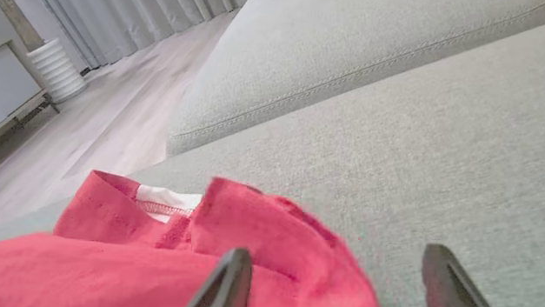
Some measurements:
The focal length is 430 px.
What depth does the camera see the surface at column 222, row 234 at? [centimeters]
Roughly 18.1 centimeters.

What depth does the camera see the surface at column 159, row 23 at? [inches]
Around 148.7 inches.

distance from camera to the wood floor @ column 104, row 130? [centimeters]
It's about 216.4 centimeters away.

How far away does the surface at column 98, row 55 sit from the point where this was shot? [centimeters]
Looks like 394.7 centimeters.

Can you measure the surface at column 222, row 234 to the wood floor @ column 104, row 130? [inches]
Just about 83.7 inches.

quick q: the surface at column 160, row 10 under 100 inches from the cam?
nope

